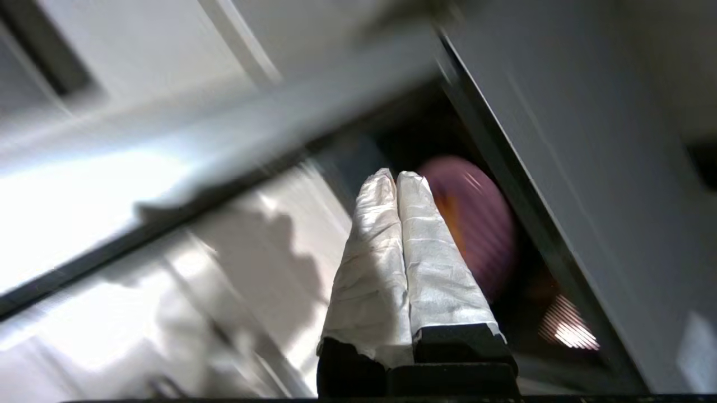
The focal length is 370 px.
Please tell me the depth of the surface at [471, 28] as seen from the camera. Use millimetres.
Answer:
265 millimetres
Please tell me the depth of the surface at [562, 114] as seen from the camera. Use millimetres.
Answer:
316 millimetres
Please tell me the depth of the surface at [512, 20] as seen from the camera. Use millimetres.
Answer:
298 millimetres
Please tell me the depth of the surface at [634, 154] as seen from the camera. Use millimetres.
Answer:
391 millimetres
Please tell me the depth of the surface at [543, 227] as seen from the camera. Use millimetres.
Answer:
281 millimetres
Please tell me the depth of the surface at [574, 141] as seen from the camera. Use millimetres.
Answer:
320 millimetres
